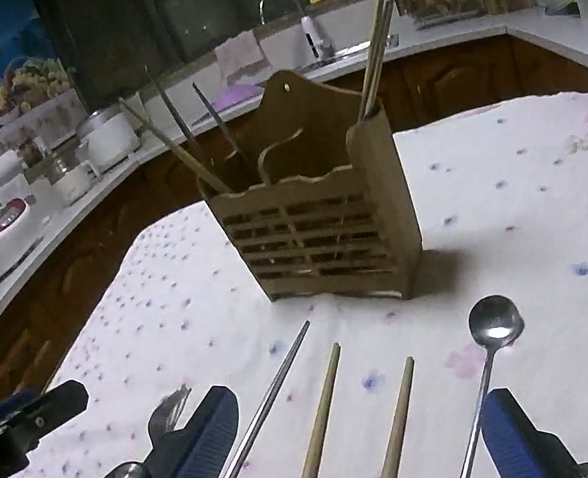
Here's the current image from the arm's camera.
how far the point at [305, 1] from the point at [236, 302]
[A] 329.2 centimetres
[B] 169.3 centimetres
B

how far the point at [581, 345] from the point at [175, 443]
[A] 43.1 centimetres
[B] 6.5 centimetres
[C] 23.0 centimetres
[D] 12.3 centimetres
C

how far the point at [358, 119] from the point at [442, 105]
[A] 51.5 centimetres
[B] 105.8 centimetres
B

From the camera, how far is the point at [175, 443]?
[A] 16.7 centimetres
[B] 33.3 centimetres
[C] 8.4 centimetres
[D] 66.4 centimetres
C

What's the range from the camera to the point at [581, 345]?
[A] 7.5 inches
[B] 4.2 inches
A

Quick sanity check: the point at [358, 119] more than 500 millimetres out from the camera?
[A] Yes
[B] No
B

